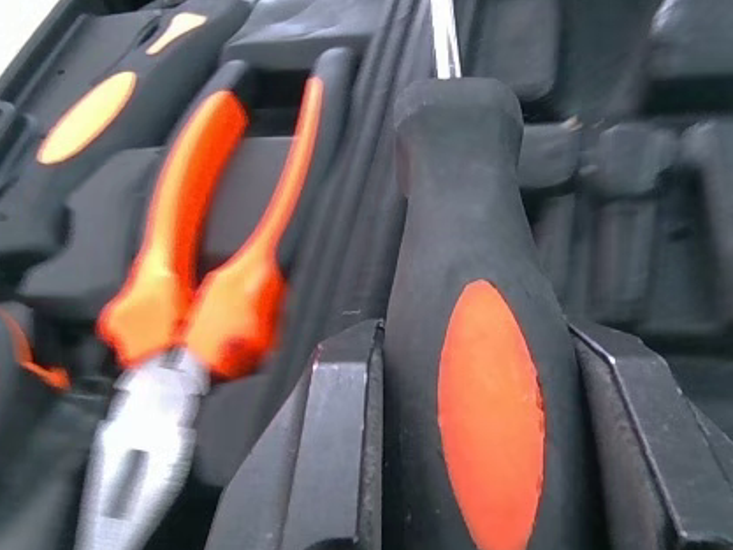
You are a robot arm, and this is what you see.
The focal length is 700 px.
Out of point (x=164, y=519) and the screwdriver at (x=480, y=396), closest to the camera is the screwdriver at (x=480, y=396).
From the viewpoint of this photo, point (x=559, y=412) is 7cm away.
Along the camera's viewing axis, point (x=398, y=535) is 7cm out.
